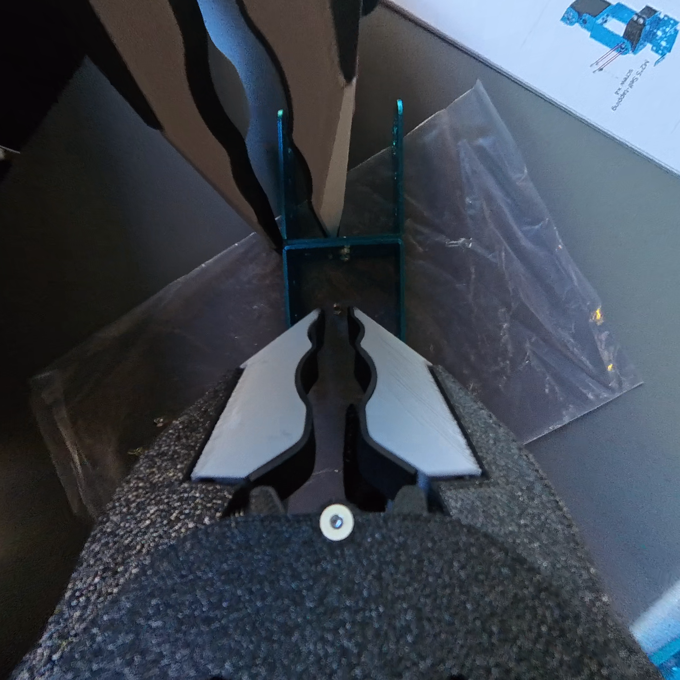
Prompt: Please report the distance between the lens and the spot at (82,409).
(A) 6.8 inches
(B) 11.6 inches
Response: (A) 6.8 inches

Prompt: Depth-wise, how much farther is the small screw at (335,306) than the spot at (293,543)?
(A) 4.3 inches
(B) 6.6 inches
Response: (A) 4.3 inches

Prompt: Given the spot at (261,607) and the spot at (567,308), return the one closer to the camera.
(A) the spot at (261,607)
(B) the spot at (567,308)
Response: (A) the spot at (261,607)

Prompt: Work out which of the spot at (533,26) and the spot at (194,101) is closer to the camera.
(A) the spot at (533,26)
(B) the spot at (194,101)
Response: (B) the spot at (194,101)

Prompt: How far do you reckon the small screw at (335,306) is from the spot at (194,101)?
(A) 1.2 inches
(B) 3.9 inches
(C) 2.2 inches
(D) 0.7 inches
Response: (B) 3.9 inches

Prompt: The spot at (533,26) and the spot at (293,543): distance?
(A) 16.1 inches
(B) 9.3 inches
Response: (B) 9.3 inches

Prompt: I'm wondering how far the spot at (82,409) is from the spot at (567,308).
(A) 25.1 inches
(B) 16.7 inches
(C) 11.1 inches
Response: (C) 11.1 inches

